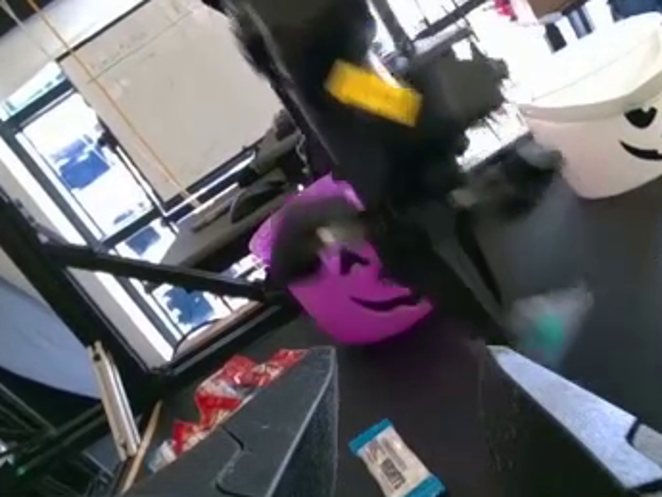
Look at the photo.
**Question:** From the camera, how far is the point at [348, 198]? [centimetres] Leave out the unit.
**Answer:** 33.2

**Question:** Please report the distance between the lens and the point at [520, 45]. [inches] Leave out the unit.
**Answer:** 106.2

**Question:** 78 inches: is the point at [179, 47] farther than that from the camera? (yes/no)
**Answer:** Yes.

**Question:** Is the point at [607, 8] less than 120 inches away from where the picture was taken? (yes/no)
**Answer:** Yes.

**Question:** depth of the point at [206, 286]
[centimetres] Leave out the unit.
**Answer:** 76.7

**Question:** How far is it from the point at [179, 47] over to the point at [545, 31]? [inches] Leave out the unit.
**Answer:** 69.0

